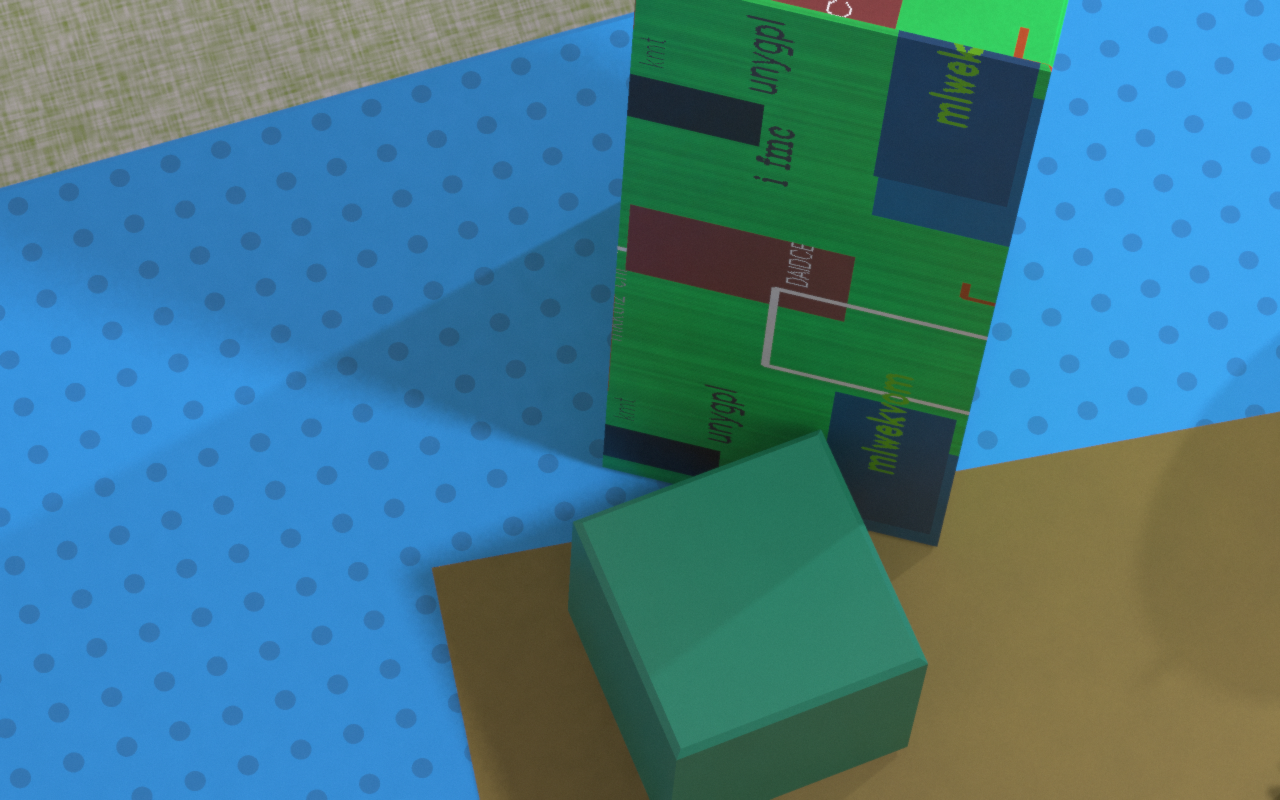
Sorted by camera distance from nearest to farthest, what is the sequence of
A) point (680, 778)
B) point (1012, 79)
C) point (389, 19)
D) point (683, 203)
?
point (1012, 79) < point (683, 203) < point (680, 778) < point (389, 19)

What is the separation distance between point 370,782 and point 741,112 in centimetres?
20.0

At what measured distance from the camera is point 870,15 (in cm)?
85.5

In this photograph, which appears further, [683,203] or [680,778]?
[680,778]

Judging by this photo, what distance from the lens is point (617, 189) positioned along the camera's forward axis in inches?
42.72

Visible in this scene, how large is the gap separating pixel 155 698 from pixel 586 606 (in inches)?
3.55

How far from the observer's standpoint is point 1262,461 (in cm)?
106.6

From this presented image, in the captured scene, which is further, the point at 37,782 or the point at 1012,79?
the point at 37,782

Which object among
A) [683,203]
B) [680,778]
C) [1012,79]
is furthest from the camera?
[680,778]

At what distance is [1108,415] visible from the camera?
1.07 metres

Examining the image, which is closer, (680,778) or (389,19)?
(680,778)

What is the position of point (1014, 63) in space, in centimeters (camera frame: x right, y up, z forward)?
(6.2, 5.5, 85.4)

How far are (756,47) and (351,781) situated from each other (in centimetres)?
22.5

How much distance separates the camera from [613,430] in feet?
3.41

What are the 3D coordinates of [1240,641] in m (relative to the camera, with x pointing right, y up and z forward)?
(0.122, -0.049, 1.051)

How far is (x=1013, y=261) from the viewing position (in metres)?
1.08

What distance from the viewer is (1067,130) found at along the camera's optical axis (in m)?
1.09

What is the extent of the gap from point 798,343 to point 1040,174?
0.13m

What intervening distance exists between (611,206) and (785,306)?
4.94 inches

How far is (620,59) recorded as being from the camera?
3.598 feet

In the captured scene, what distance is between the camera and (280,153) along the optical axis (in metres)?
1.09

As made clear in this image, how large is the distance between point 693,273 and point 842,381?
4.5cm

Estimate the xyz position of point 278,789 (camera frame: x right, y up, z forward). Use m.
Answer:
(-0.072, -0.077, 1.032)
